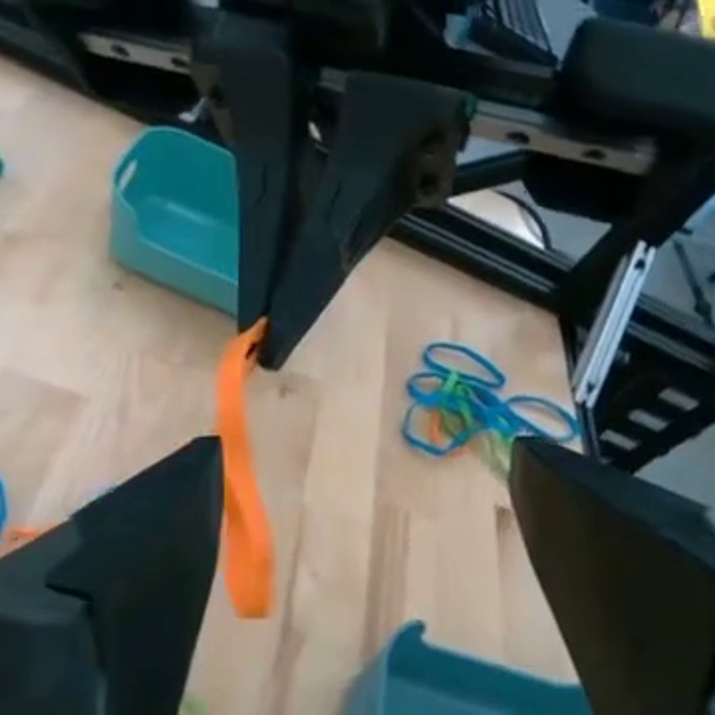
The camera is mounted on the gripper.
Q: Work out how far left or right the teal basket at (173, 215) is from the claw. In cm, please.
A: About 11 centimetres left, I think.
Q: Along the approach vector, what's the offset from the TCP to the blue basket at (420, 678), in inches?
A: Still 6 inches.
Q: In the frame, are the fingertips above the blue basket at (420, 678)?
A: Yes.
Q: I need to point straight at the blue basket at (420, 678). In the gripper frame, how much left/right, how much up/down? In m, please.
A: The gripper should go 0.05 metres right and 0.22 metres down.
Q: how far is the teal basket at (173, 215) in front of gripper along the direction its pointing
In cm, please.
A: Estimated 40 centimetres.
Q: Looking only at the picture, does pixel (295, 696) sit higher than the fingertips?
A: No.
